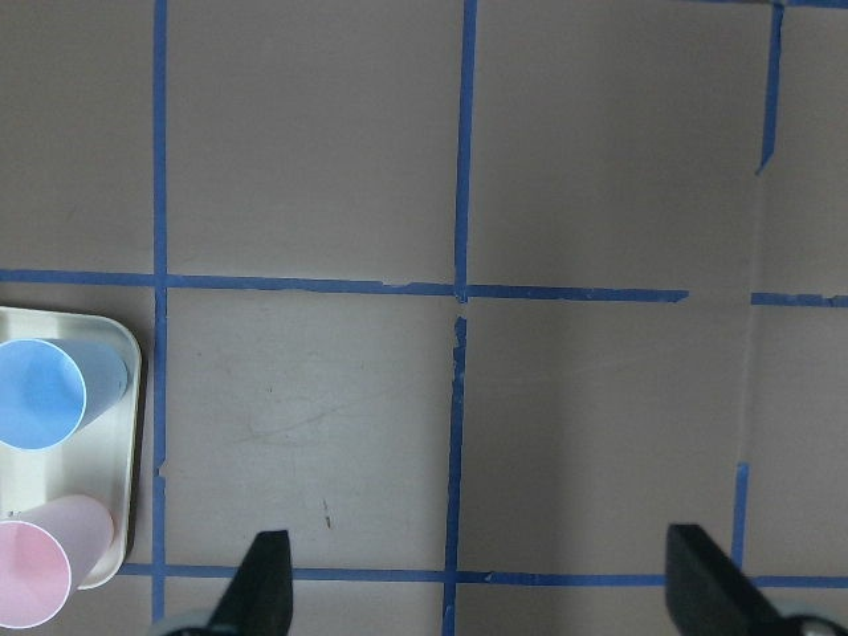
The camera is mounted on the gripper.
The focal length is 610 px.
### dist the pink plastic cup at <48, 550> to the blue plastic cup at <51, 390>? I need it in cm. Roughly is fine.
12

